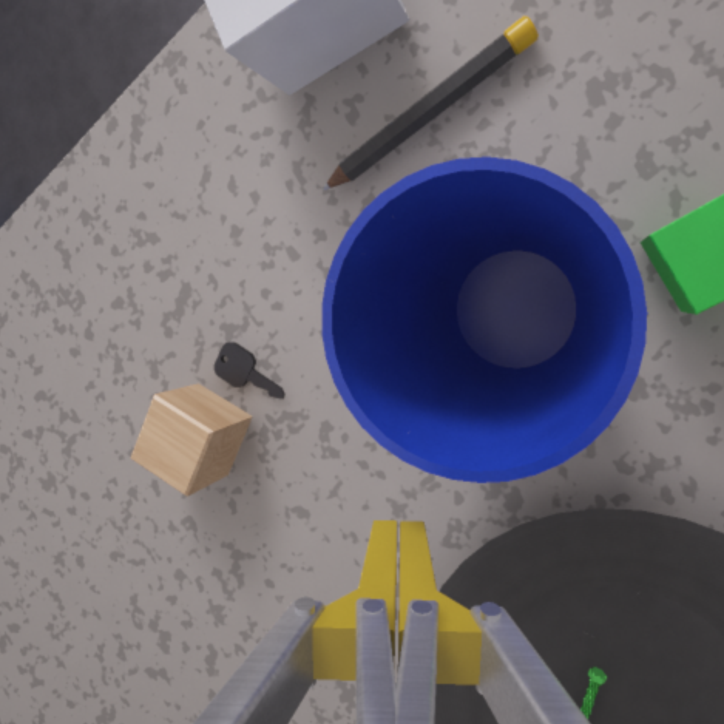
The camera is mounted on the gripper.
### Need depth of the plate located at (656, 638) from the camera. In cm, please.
23.7 cm.

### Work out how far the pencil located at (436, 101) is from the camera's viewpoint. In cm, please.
23.7 cm.

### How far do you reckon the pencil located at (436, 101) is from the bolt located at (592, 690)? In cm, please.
25.9 cm.

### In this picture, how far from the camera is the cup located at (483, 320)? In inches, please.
9.7 in.

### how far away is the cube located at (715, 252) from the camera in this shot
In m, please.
0.189 m.

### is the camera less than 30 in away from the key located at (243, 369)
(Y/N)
Y.

